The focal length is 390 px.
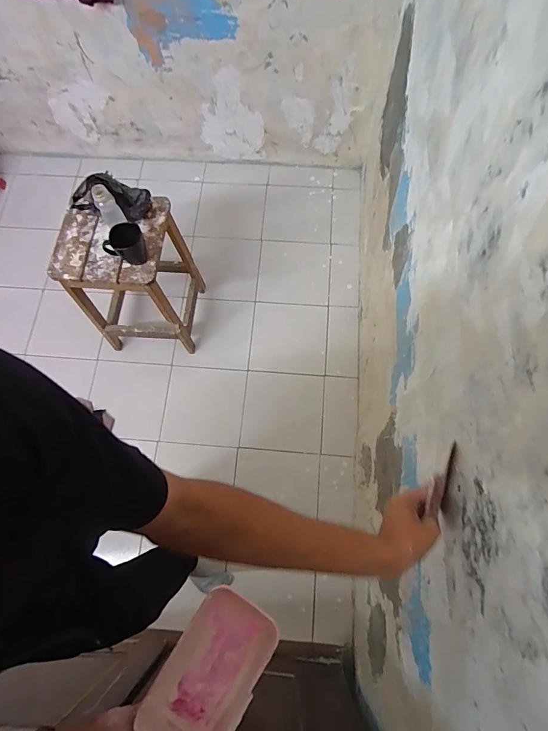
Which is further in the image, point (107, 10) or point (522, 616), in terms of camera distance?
point (107, 10)

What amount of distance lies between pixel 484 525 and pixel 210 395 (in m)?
1.148

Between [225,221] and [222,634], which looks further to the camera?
[225,221]

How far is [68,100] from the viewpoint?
162.6 cm

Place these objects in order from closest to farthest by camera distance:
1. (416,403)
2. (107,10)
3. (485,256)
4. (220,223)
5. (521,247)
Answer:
(521,247) < (485,256) < (416,403) < (107,10) < (220,223)

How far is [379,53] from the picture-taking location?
1406 millimetres

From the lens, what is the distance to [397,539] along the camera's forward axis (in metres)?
0.453

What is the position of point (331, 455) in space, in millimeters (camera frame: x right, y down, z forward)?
(208, 331, 1393)

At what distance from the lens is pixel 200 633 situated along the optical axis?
0.519 meters

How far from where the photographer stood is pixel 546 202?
15.64 inches

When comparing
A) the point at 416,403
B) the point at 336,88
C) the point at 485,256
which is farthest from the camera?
the point at 336,88

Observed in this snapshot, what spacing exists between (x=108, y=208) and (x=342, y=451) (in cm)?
106.3

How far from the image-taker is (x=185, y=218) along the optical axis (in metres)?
1.794

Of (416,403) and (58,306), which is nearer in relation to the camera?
(416,403)

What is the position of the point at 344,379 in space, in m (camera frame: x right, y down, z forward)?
(0.268, 0.059, 1.485)

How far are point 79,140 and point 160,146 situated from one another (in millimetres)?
381

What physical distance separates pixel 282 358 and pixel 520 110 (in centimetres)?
113.2

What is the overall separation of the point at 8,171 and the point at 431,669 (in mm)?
2500

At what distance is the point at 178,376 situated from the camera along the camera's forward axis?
1518 mm

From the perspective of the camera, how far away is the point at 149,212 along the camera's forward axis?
3.733 feet

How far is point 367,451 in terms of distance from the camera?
1.210 meters

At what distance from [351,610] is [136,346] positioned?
4.037 ft

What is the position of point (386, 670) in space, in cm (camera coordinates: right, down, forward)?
(25.1, 68.5, 83.8)
